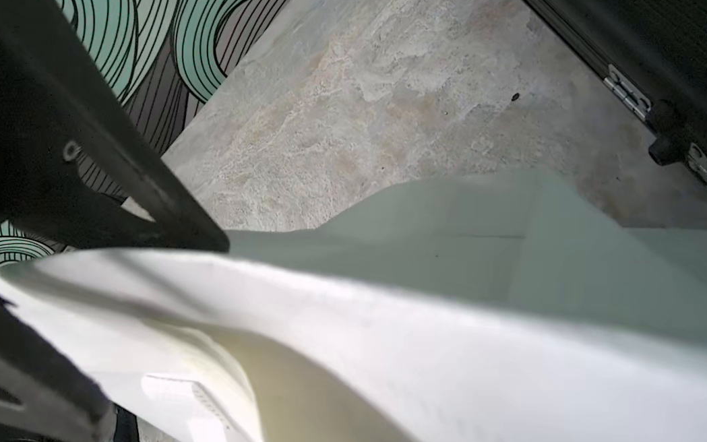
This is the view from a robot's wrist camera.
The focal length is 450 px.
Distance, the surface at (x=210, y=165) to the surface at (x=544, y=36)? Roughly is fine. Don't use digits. thirty-three centimetres
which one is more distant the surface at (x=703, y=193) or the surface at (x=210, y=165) the surface at (x=210, y=165)
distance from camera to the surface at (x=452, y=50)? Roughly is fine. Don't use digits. thirty-seven centimetres
